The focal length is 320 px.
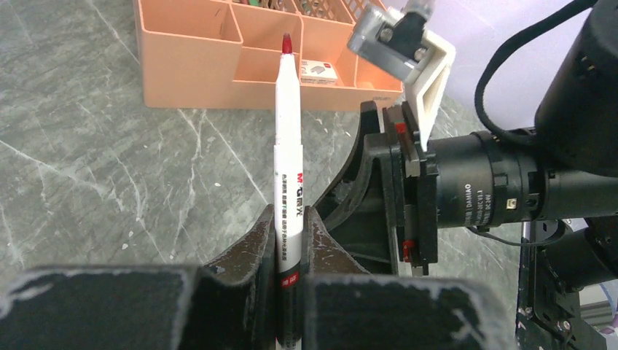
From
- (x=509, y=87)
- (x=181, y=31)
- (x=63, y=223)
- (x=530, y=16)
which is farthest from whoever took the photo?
(x=509, y=87)

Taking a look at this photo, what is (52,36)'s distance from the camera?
0.319 meters

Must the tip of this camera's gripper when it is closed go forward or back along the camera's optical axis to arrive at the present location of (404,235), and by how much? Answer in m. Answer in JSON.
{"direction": "forward", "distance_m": 0.030}

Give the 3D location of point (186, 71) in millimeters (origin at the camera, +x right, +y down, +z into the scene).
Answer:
(-115, -99, 296)

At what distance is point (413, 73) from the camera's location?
0.507ft

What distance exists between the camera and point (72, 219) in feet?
0.781

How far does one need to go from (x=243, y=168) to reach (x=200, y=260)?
0.103 m

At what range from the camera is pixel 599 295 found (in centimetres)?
40.9

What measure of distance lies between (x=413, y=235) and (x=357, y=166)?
6.4 cm

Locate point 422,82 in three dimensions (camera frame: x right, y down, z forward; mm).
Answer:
(56, -46, 153)

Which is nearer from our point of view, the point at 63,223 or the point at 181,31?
the point at 63,223

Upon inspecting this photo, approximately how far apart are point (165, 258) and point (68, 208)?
8.3 cm

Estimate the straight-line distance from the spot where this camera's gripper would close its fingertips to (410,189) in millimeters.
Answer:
62

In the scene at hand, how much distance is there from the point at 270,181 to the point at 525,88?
1.690 feet

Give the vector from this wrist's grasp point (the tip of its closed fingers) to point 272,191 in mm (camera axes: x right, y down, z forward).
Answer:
(-30, -3, 171)

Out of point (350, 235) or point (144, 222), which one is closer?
point (350, 235)

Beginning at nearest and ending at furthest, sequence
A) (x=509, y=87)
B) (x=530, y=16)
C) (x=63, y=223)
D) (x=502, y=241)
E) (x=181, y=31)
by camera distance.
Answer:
(x=63, y=223) → (x=181, y=31) → (x=502, y=241) → (x=530, y=16) → (x=509, y=87)

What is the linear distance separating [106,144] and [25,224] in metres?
0.087

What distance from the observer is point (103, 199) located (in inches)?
10.00

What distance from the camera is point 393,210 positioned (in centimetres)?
16.5

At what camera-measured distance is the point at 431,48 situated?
149 mm

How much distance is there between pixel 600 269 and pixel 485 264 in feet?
0.399

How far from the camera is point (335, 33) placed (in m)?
0.386

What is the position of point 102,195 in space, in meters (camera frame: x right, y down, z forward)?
(-0.169, 0.015, 0.256)

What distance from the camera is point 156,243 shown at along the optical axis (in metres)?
0.252

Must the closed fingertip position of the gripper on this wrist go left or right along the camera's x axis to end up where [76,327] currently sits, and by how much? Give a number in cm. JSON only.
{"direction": "left", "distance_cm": 1.7}
